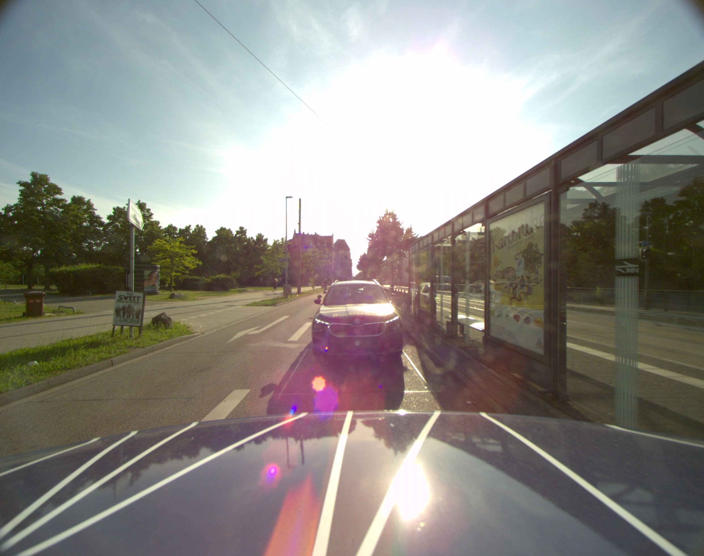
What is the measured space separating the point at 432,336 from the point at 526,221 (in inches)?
162

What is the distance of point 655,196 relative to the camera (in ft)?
8.59

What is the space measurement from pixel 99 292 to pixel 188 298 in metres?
10.1

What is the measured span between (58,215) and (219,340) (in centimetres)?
4174

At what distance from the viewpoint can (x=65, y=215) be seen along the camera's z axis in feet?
101

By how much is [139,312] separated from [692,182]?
32.5 ft

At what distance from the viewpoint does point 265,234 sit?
61.9 m

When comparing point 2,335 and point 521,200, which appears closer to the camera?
point 521,200

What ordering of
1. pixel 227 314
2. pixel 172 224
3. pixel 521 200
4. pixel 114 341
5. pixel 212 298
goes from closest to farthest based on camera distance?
pixel 521 200 < pixel 114 341 < pixel 227 314 < pixel 212 298 < pixel 172 224

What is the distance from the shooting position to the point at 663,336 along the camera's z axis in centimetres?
803

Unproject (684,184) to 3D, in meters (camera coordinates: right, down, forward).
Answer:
(3.82, -1.07, 3.01)

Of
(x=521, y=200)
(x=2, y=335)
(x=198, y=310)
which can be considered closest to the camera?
(x=521, y=200)

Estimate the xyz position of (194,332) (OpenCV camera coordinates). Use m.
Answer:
(-5.18, 1.80, 8.44)

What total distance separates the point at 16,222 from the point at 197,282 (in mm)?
19121

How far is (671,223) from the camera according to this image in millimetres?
19273

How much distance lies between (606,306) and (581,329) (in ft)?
24.5

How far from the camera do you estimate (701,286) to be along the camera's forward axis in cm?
1890

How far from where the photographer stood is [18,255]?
3311 cm

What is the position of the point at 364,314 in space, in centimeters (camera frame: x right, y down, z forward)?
(24, 72, 512)

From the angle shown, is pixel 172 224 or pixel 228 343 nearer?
pixel 228 343

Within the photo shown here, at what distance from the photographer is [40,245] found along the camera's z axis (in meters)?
29.5

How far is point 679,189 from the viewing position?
10.1ft

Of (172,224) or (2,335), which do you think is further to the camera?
(172,224)
